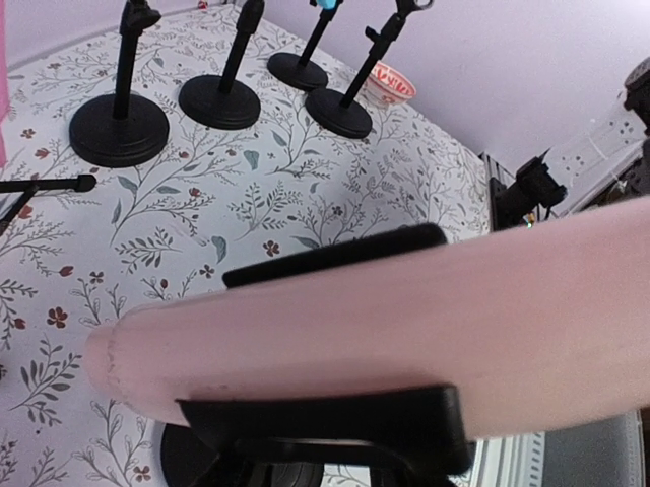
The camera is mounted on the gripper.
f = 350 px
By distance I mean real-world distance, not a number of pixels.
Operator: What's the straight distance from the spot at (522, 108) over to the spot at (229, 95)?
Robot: 64.7 cm
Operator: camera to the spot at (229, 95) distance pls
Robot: 40.5 cm
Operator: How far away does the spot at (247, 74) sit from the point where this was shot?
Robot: 49.2 cm
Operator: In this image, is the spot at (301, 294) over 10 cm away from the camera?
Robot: no
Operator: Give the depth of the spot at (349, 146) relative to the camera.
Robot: 48.9 cm
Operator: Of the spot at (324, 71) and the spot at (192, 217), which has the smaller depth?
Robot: the spot at (192, 217)
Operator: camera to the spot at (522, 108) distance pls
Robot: 66.7 cm
